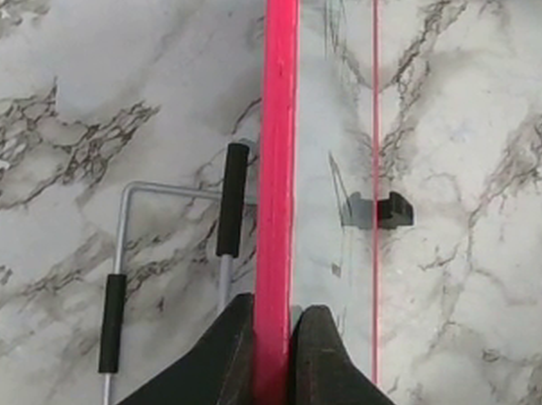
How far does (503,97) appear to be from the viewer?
1.653 ft

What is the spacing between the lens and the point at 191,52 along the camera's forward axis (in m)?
0.429

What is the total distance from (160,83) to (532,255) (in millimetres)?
275

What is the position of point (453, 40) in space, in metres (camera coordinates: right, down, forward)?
(0.130, -0.116, 0.500)

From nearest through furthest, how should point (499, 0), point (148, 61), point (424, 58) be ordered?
point (148, 61), point (424, 58), point (499, 0)

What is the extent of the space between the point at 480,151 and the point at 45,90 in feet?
0.936

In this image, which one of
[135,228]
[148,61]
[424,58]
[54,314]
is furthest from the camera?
[424,58]

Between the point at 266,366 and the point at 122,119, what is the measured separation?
311mm

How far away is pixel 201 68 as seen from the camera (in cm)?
42.8

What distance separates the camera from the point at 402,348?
430 millimetres

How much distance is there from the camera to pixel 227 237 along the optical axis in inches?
15.89

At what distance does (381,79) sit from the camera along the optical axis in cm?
47.2

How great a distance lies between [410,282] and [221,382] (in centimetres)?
35.8

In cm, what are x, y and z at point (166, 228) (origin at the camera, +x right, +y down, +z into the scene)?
(-5.9, 1.5, 39.8)

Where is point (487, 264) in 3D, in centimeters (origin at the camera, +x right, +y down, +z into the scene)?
(14.6, 4.2, 46.5)

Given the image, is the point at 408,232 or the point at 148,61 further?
the point at 408,232

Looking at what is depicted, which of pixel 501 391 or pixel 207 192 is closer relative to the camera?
pixel 207 192

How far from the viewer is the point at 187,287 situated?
394 mm

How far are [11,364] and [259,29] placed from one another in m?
0.245

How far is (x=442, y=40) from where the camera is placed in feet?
1.631

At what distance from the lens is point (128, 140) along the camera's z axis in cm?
40.3

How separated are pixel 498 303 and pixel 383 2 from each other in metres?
0.220
